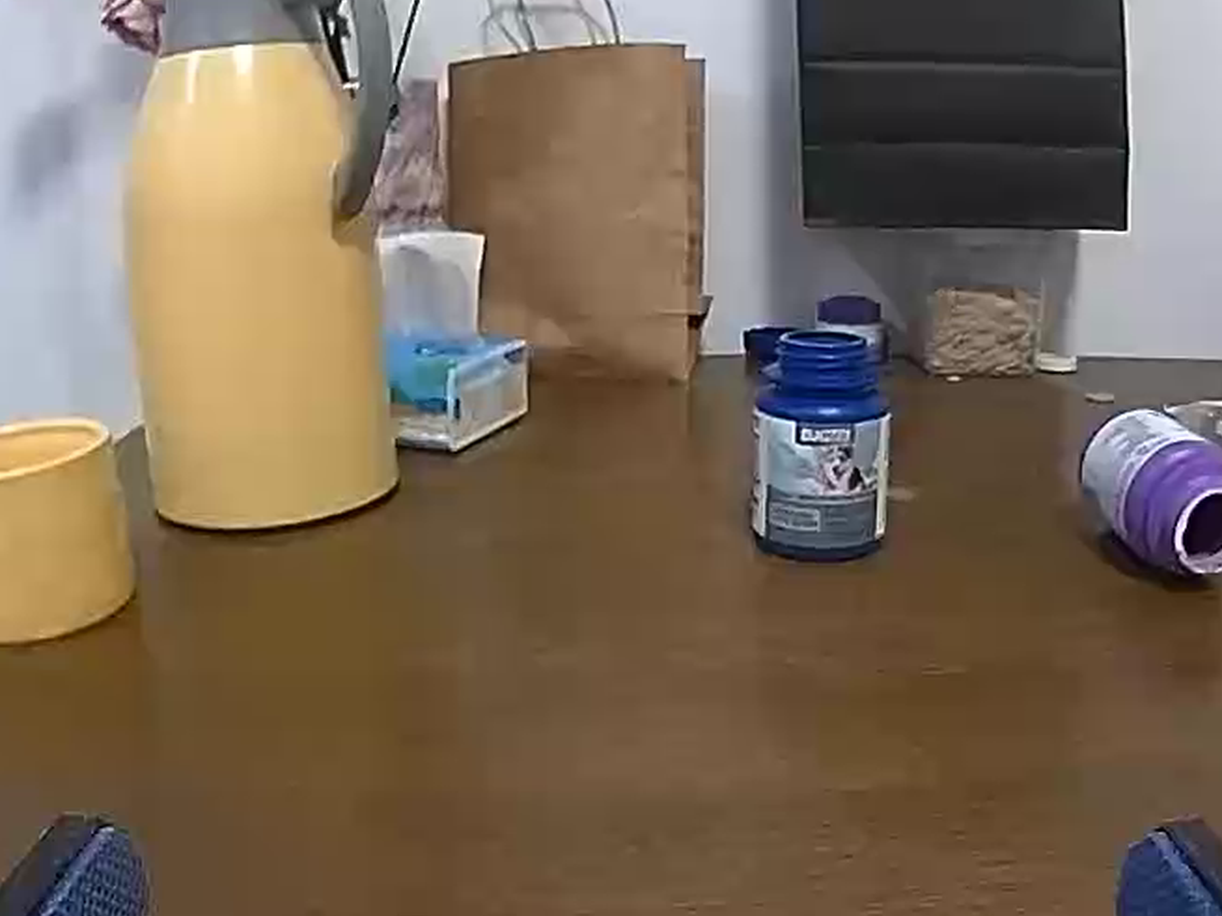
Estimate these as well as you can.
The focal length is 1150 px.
Prompt: Which way should I push the purple lid at (1189,482) to get it farther from the blue jar at (819,454): left or right, from the camera's view? Format: JSON
Response: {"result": "right"}

Prompt: From this camera angle, which side of the yellow mug at (23,528) should you avoid searching to find the blue jar at (819,454): left or right? Format: JSON
Response: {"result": "left"}

Prompt: If the camera were level and pointing due north, would the purple lid at (1189,482) be toward the east or west? Format: JSON
Response: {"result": "east"}

